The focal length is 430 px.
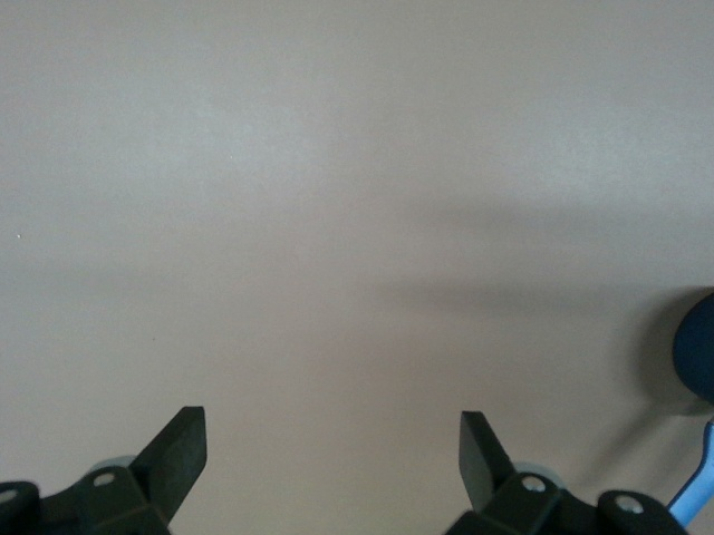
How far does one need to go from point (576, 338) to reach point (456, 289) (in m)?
0.171

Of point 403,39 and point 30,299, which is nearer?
point 403,39

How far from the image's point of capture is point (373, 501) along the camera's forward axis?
1.998 feet

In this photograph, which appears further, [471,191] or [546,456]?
[546,456]

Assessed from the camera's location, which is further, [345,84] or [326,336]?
[326,336]

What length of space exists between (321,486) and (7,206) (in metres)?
0.543

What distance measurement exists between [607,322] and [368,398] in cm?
32.4

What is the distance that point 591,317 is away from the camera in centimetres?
54.9

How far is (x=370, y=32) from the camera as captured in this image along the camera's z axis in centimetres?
48.0

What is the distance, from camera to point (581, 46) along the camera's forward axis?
481 millimetres

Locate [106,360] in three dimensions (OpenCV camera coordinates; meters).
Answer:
(-0.335, 0.117, 0.567)

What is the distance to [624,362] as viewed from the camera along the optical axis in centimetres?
56.1

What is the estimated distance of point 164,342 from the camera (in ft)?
1.840

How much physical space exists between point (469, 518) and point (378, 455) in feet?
1.794

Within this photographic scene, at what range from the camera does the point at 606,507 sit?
9.7 centimetres

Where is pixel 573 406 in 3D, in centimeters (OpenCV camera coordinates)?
(28.6, 18.0, 57.5)

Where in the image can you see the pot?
[698, 353]

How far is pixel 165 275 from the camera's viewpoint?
21.32 inches
